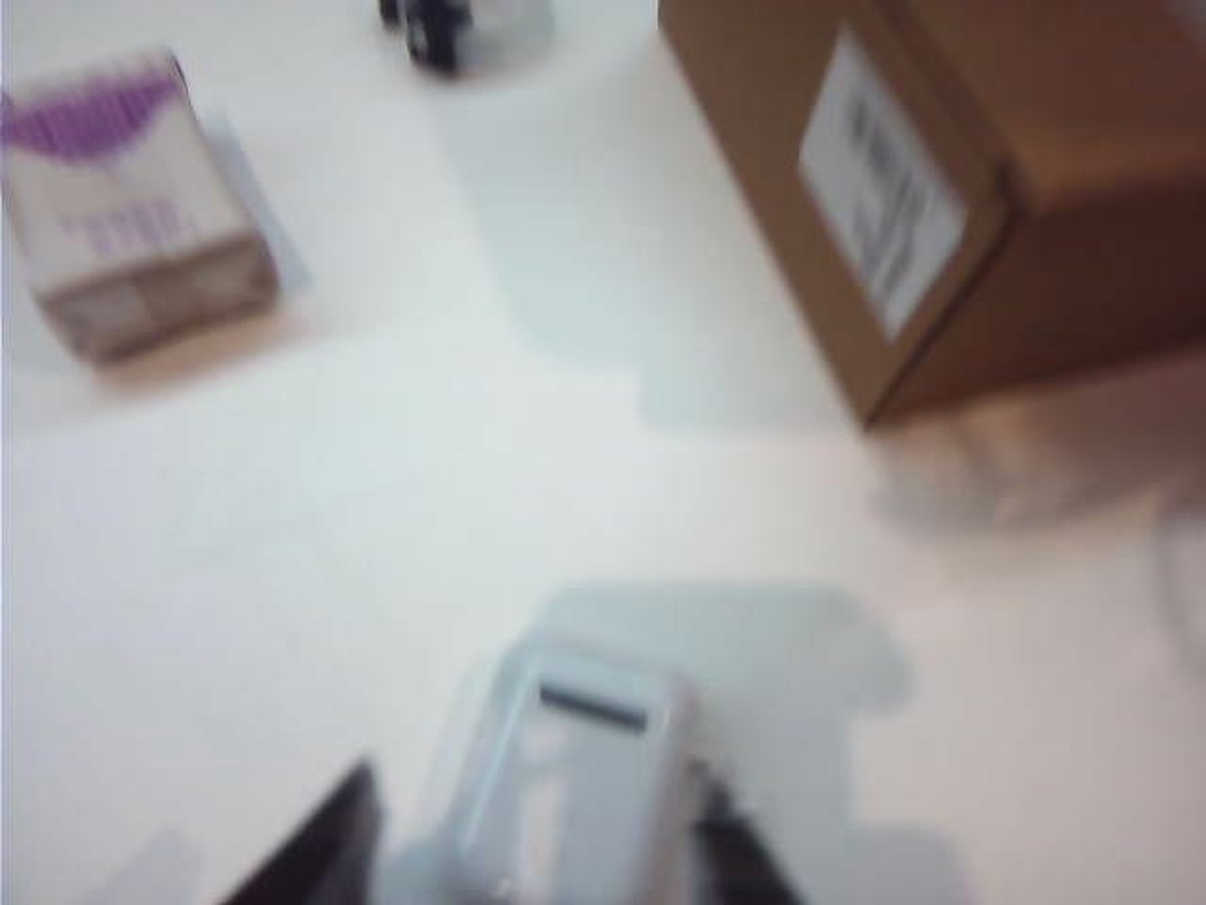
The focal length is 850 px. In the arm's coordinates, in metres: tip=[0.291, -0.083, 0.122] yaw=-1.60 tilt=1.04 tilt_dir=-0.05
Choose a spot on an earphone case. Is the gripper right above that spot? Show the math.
Earphone case: at (575, 785)
Where the gripper would land: (543, 863)
Error right in the image ≈ 0.006 m
Error up in the image ≈ 0.013 m
Image right, in the arm's axes = (cos(yaw), sin(yaw)) = (cos(-1.60), sin(-1.60)) = (-0.029, -1.000)
Image up, in the arm's axes = (-sin(yaw), cos(yaw)) = (1.000, -0.029)
Move = error right · image right + error up · image up = 0.006 · (-0.029, -1.000) + 0.013 · (1.000, -0.029) = (0.013, -0.006) m
Target = tip + move = (0.291, -0.083) + (0.013, -0.006) = (0.304, -0.089) m
Distance to move = √(0.013² + (-0.006)²) = 0.014 m
Lined up (within 0.02 m)? 0.014 < 0.02, so yes
